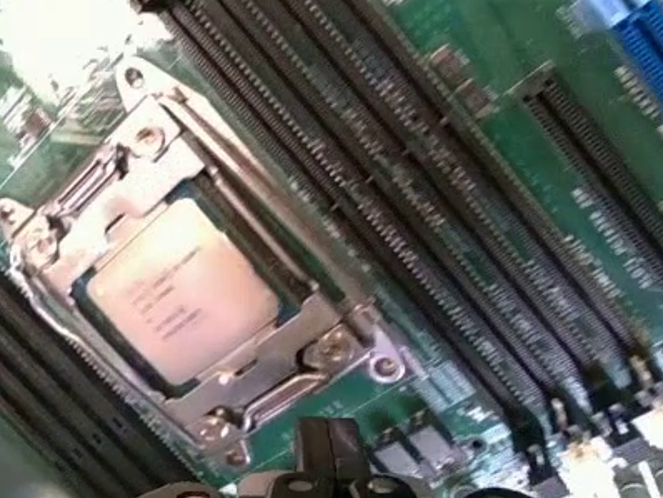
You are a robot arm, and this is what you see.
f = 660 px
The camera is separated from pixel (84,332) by 18.2 centimetres.
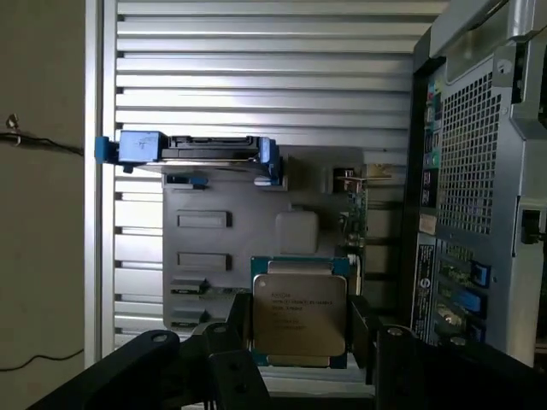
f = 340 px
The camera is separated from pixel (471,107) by 24.7 centimetres.
